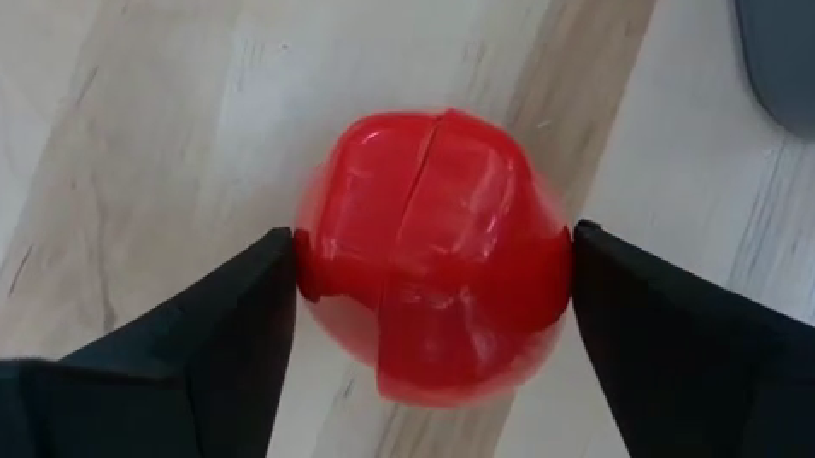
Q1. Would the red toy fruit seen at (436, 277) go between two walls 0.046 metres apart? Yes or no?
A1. Yes

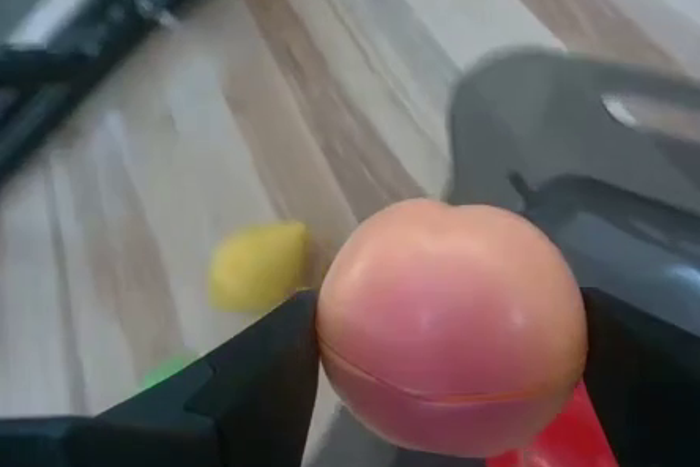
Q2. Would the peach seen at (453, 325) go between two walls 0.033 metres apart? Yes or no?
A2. No

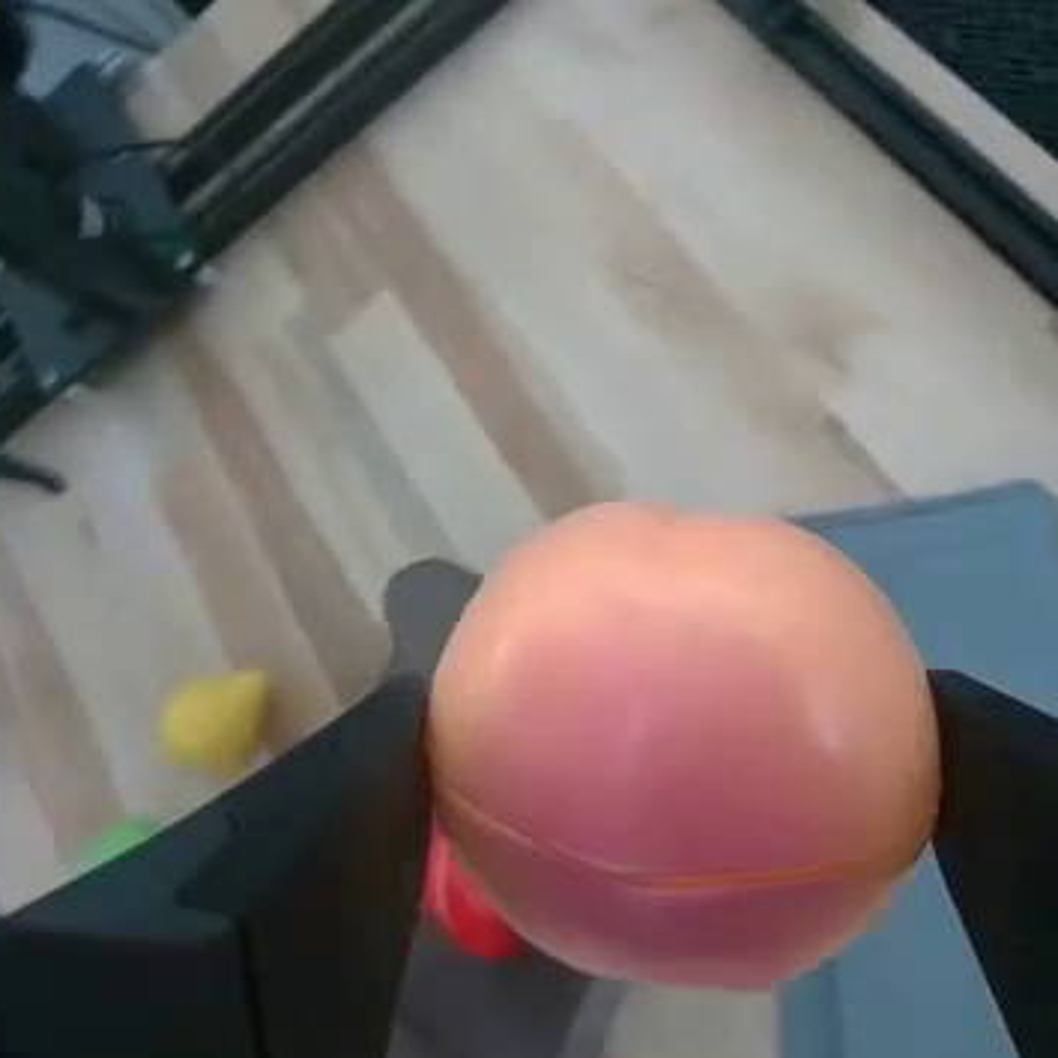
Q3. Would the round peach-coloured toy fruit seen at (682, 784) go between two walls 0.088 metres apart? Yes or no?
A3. Yes

